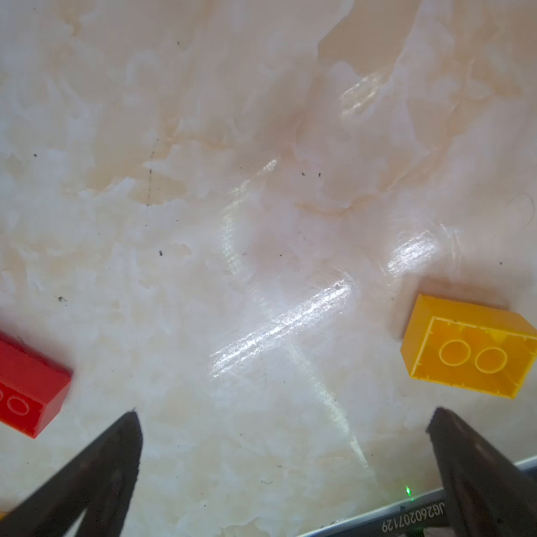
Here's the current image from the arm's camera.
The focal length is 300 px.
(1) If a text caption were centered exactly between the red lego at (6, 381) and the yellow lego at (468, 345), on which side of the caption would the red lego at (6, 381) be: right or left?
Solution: left
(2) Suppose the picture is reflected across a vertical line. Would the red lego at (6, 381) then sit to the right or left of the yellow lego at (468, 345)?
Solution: right
